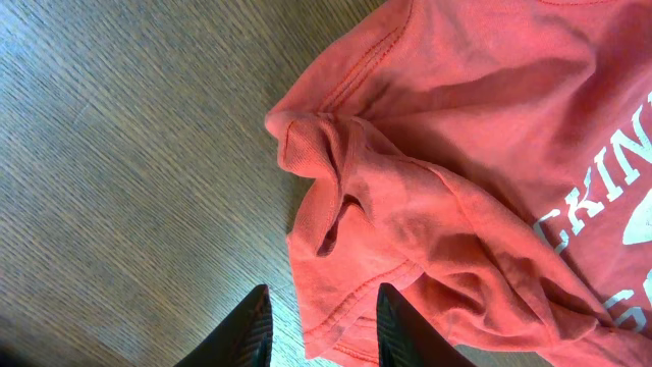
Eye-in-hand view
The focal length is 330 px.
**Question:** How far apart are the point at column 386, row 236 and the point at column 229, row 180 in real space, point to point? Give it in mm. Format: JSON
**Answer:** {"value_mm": 83}

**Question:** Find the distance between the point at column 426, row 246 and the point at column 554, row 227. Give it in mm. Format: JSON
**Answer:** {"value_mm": 83}

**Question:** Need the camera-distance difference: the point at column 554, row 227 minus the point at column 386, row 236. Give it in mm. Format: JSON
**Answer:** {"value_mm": 25}

